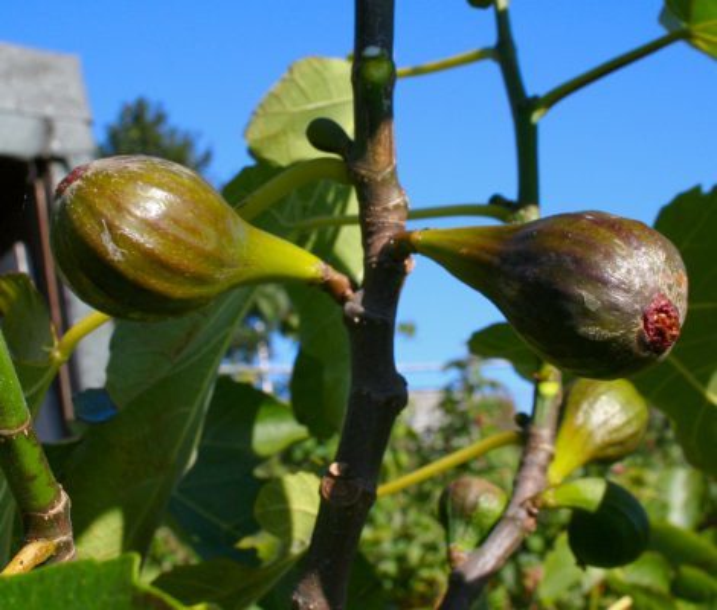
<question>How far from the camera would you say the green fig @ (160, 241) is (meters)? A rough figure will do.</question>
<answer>~0.47 m</answer>
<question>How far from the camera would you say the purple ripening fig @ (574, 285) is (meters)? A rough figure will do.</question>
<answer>~0.45 m</answer>
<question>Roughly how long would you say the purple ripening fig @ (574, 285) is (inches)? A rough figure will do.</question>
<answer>~3 in</answer>
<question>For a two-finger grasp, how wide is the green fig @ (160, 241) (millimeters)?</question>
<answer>~40 mm</answer>
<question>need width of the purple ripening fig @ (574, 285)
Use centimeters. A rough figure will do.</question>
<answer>~4 cm</answer>
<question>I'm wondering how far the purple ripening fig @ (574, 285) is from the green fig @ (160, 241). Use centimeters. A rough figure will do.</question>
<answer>~11 cm</answer>
